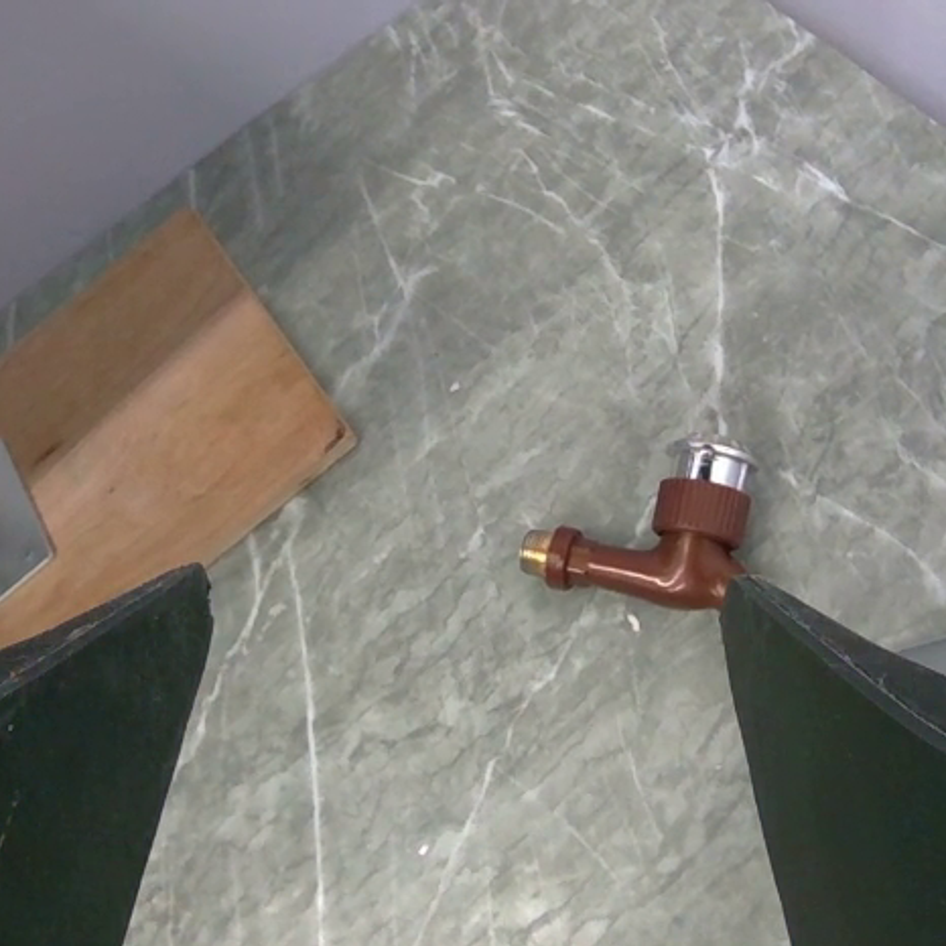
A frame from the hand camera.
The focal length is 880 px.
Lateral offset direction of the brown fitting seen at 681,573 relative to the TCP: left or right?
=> My answer: right.
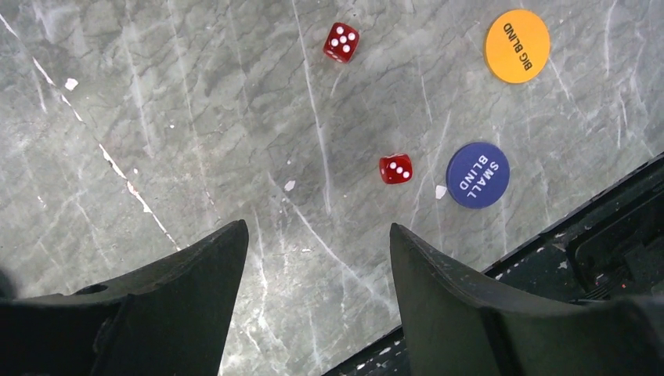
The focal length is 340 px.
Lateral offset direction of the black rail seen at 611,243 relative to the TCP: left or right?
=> My answer: right.
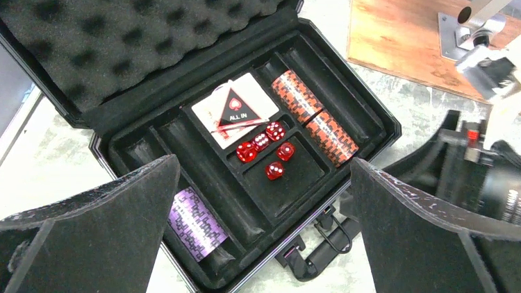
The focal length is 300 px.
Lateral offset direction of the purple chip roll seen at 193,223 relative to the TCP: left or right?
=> My answer: left.
